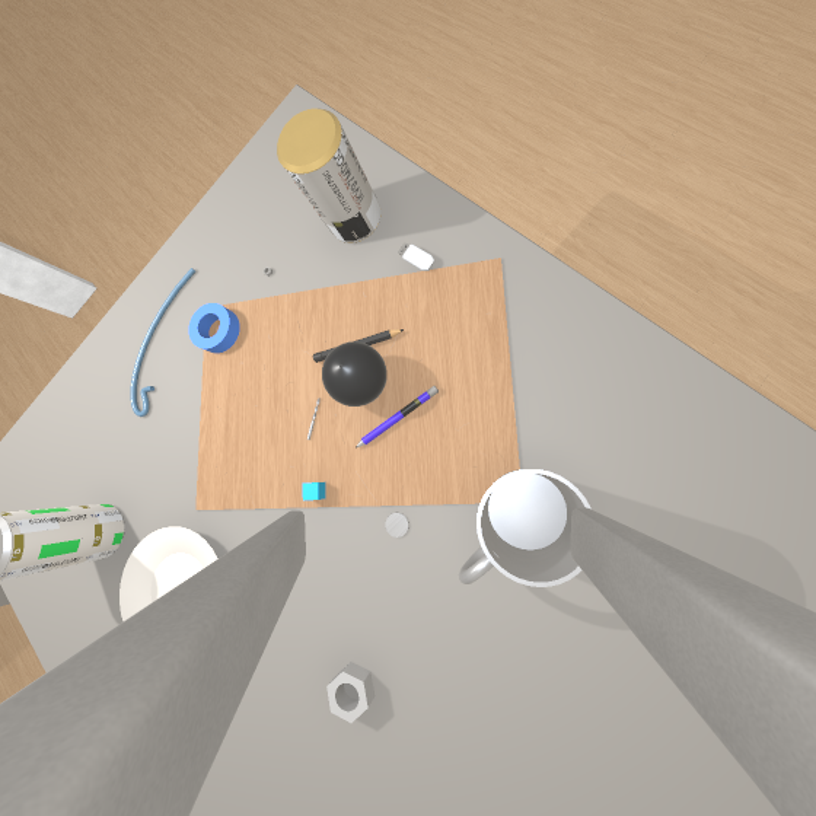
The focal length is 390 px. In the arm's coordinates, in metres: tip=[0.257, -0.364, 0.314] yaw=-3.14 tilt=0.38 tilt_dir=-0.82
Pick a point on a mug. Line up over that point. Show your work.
Mug: pixel (526, 529)
Where the gripper would land: (488, 487)
Gap right in the image ≈ 0.034 m
Gap up in the image ≈ -0.038 m
Image right, in the arm's axes = (cos(yaw), sin(yaw)) = (cos(-3.14), sin(-3.14)) = (-1.000, -0.002)
Image up, in the arm's axes = (-sin(yaw), cos(yaw)) = (0.002, -1.000)
Move = gap right * image right + gap up * image up = 0.034 * (-1.000, -0.002) + (-0.038) * (0.002, -1.000) = (-0.034, 0.038) m
Target = tip + move = (0.257, -0.364) + (-0.034, 0.038) = (0.223, -0.326) m
Length of the move = sqrt((-0.034)^2 + 0.038^2) = 0.051 m
Already lined up (within 0.02 m)? 0.051 >= 0.02, so no
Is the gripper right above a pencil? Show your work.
Pencil: pixel (369, 340)
Where the gripper would land: (488, 487)
Gap right in the image ≈ -0.121 m
Gap up in the image ≈ 0.160 m
Image right, in the arm's axes = (cos(yaw), sin(yaw)) = (cos(-3.14), sin(-3.14)) = (-1.000, -0.002)
Image up, in the arm's axes = (-sin(yaw), cos(yaw)) = (0.002, -1.000)
Move = gap right * image right + gap up * image up = -0.121 * (-1.000, -0.002) + 0.160 * (0.002, -1.000) = (0.121, -0.160) m
Target = tip + move = (0.257, -0.364) + (0.121, -0.160) = (0.378, -0.524) m
Length of the move = sqrt(0.121^2 + (-0.160)^2) = 0.201 m
Lined up (within 0.02 m)? 0.201 >= 0.02, so no
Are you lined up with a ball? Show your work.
Ball: pixel (354, 373)
Where the gripper would land: (488, 487)
Gap right in the image ≈ -0.116 m
Gap up in the image ≈ 0.109 m
Image right, in the arm's axes = (cos(yaw), sin(yaw)) = (cos(-3.14), sin(-3.14)) = (-1.000, -0.002)
Image up, in the arm's axes = (-sin(yaw), cos(yaw)) = (0.002, -1.000)
Move = gap right * image right + gap up * image up = -0.116 * (-1.000, -0.002) + 0.109 * (0.002, -1.000) = (0.116, -0.109) m
Target = tip + move = (0.257, -0.364) + (0.116, -0.109) = (0.373, -0.473) m
Length of the move = sqrt(0.116^2 + (-0.109)^2) = 0.159 m
Lined up (within 0.02 m)? 0.159 >= 0.02, so no
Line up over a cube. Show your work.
Cube: pixel (314, 491)
Where the gripper would land: (488, 487)
Gap right in the image ≈ -0.179 m
Gap up in the image ≈ -0.003 m
Image right, in the arm's axes = (cos(yaw), sin(yaw)) = (cos(-3.14), sin(-3.14)) = (-1.000, -0.002)
Image up, in the arm's axes = (-sin(yaw), cos(yaw)) = (0.002, -1.000)
Move = gap right * image right + gap up * image up = -0.179 * (-1.000, -0.002) + (-0.003) * (0.002, -1.000) = (0.179, 0.003) m
Target = tip + move = (0.257, -0.364) + (0.179, 0.003) = (0.436, -0.361) m
Length of the move = sqrt(0.179^2 + 0.003^2) = 0.179 m
Already lined up (within 0.02 m)? 0.179 >= 0.02, so no
